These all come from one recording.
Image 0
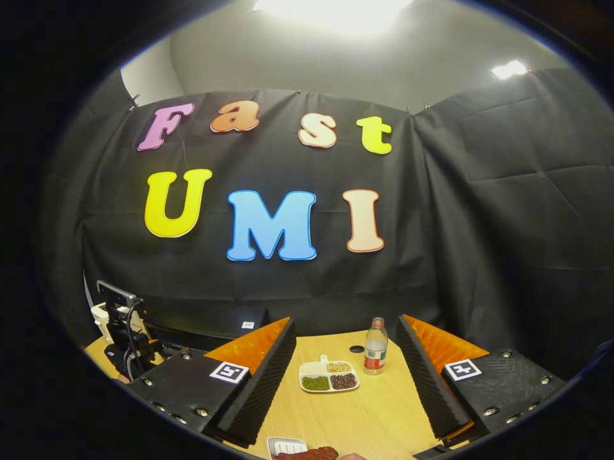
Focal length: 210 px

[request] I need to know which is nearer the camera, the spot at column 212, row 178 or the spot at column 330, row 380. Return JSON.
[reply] {"estimate": "spot at column 330, row 380"}
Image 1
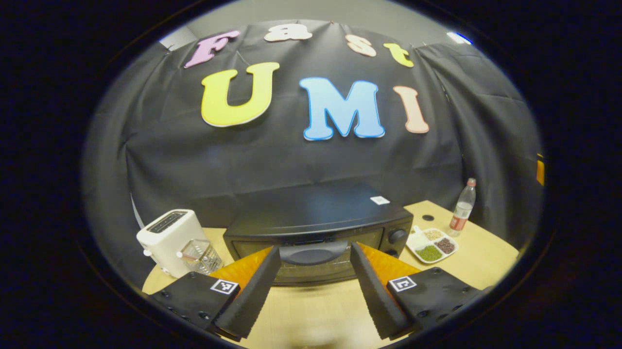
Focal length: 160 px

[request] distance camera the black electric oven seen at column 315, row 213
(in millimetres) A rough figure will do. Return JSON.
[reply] {"estimate_mm": 304}
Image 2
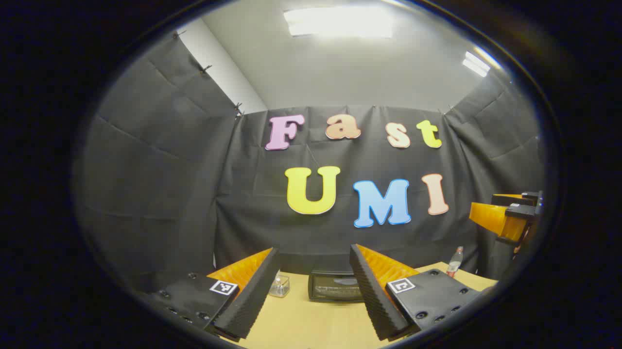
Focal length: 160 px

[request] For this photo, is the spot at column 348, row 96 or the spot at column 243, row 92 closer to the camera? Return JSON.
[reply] {"estimate": "spot at column 243, row 92"}
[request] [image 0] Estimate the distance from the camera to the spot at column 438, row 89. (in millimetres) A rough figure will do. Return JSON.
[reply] {"estimate_mm": 873}
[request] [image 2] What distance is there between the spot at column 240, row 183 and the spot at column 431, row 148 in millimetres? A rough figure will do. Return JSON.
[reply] {"estimate_mm": 1517}
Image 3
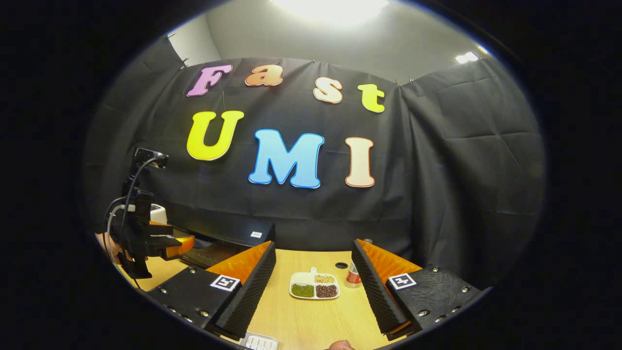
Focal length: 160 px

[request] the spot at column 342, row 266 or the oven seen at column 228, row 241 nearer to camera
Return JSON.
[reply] {"estimate": "oven seen at column 228, row 241"}
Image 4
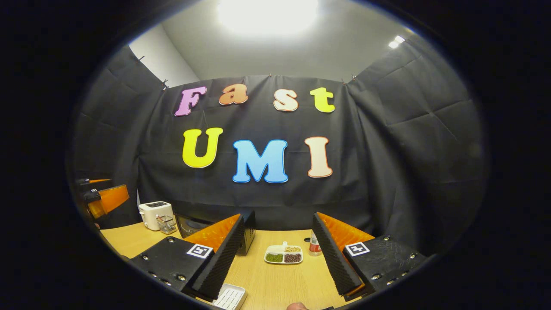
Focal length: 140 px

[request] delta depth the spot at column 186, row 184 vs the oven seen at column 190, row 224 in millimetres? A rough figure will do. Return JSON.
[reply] {"estimate_mm": 340}
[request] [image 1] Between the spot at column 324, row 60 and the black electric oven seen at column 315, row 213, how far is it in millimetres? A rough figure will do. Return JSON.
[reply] {"estimate_mm": 736}
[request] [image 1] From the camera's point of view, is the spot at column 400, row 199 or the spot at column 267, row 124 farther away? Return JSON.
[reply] {"estimate": "spot at column 400, row 199"}
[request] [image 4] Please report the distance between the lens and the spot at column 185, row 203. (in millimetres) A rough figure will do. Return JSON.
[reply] {"estimate_mm": 760}
